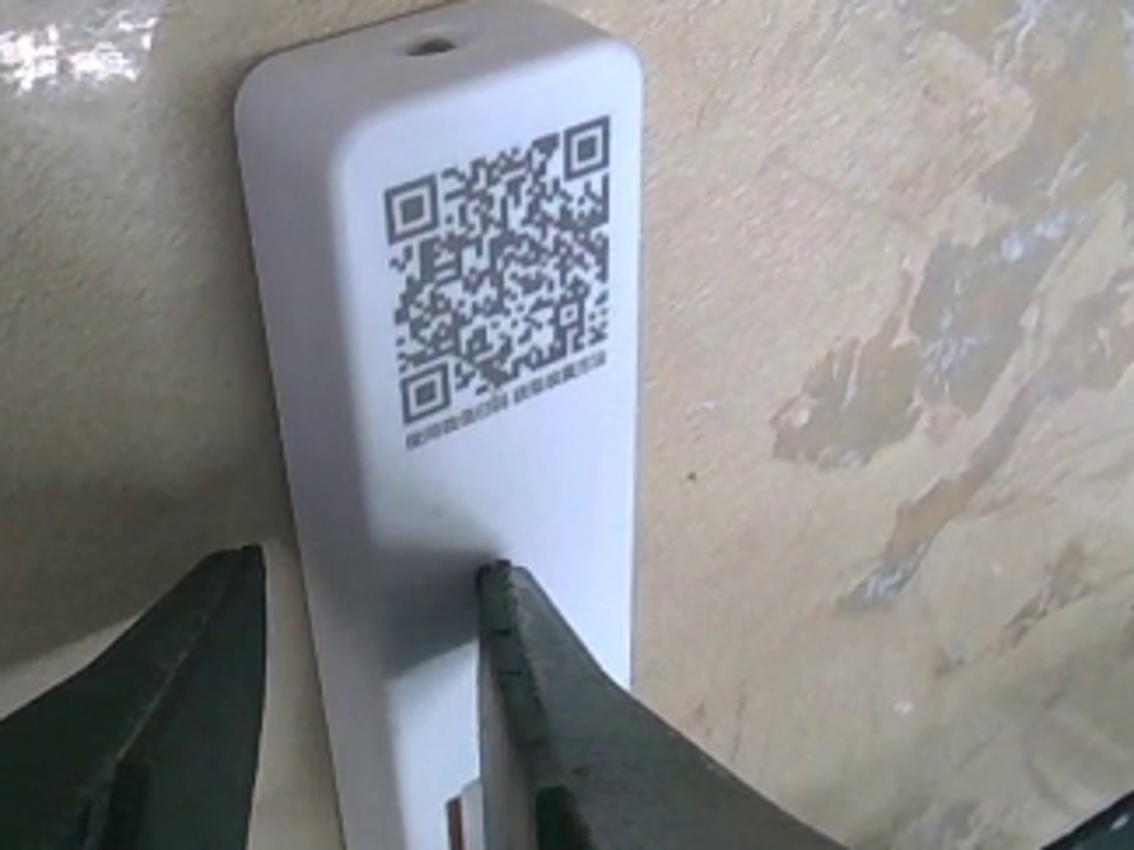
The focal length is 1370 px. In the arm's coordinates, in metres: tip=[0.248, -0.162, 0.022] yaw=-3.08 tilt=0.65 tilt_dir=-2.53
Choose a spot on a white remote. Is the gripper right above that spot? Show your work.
White remote: pixel (477, 299)
Going straight down, the gripper lands at: (366, 586)
Gap right in the image ≈ 0.007 m
Gap up in the image ≈ 0.037 m
Image right, in the arm's axes = (cos(yaw), sin(yaw)) = (cos(-3.08), sin(-3.08)) = (-0.998, -0.062)
Image up, in the arm's axes = (-sin(yaw), cos(yaw)) = (0.062, -0.998)
Move = gap right × image right + gap up × image up = 0.007 × (-0.998, -0.062) + 0.037 × (0.062, -0.998) = (-0.005, -0.037) m
New position = tip + move = (0.248, -0.162) + (-0.005, -0.037) = (0.243, -0.199) m
Length of the move = √((-0.005)² + (-0.037)²) = 0.037 m
Lined up (within 0.02 m)? 0.037 ≥ 0.02, so no
